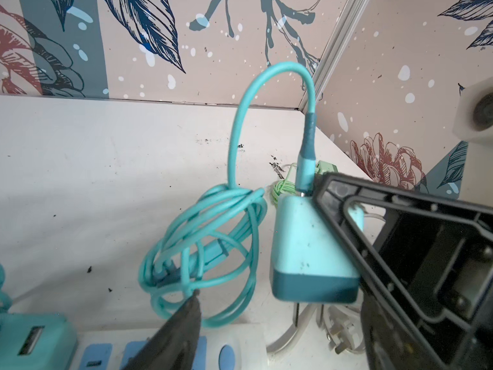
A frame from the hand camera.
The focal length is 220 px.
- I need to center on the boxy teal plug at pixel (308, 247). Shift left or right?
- Right.
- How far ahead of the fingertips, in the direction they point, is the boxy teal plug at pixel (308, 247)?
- Still 1.1 centimetres.
